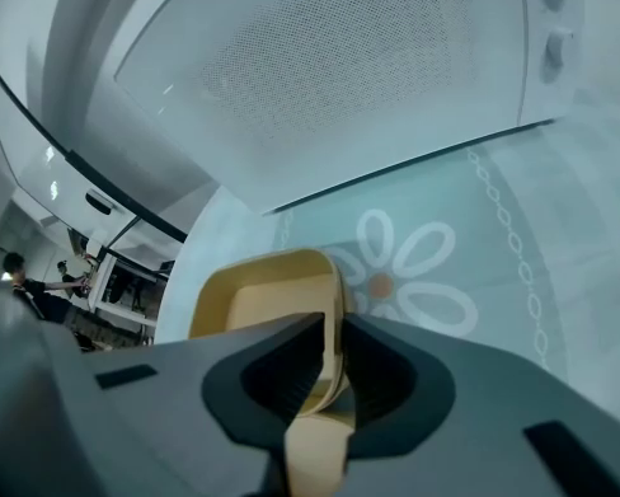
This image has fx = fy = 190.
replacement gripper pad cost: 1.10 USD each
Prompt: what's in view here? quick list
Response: A microwave-like white appliance, a yellow container, a flower-patterned table covering, the gripper, and people in the background.

Prompt: distance from camera to the surface at (277, 304)? Don't use digits.
Response: Nineteen centimetres.

Prompt: Identify the one closer to the camera: the surface at (283, 99) or the surface at (164, 257).
Response: The surface at (283, 99).

Prompt: Which is farther out, the shallow mustard-yellow container seen at (247, 296) or the surface at (399, 304)?
Response: The shallow mustard-yellow container seen at (247, 296).

Prompt: Who is nearer to the camera, the surface at (236, 277) or the surface at (455, 74)?
Response: The surface at (455, 74).

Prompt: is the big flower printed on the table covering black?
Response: No, its petals are white, with a brownish-orange center.

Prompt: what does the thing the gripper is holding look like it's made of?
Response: It looks like plastic.

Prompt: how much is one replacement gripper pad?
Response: 1.10 USD

